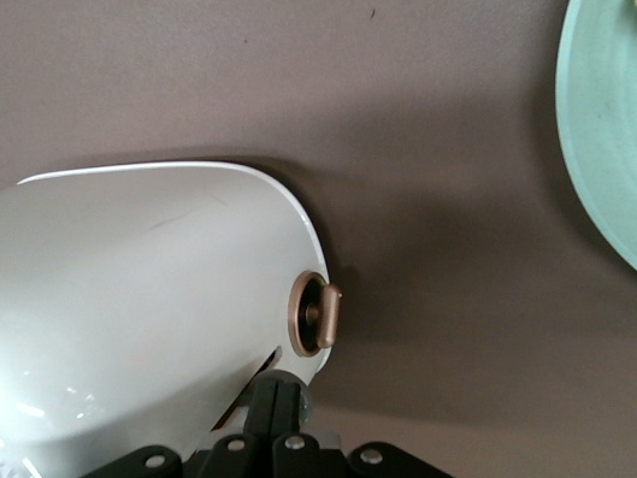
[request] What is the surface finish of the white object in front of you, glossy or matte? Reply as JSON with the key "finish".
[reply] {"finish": "glossy"}
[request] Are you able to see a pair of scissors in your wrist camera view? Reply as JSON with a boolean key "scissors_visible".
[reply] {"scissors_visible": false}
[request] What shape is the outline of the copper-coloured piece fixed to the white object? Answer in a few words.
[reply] Round, like a ring
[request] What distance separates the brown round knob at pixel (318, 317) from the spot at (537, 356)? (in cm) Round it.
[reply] about 11 centimeters
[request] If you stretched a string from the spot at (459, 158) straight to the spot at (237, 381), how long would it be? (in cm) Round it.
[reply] about 13 centimeters
